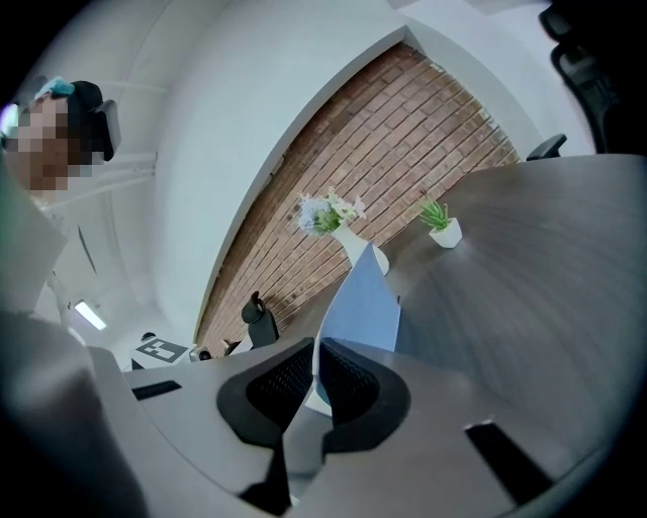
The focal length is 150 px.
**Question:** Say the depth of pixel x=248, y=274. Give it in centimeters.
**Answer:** ~113.0 cm

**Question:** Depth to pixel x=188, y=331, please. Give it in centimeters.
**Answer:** ~207.9 cm

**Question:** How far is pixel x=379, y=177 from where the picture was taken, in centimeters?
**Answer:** ~61.4 cm

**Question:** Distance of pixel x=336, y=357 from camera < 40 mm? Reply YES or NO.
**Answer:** NO

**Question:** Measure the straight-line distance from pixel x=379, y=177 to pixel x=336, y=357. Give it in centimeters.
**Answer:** ~74.4 cm

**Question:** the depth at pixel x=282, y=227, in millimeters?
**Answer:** ~875 mm

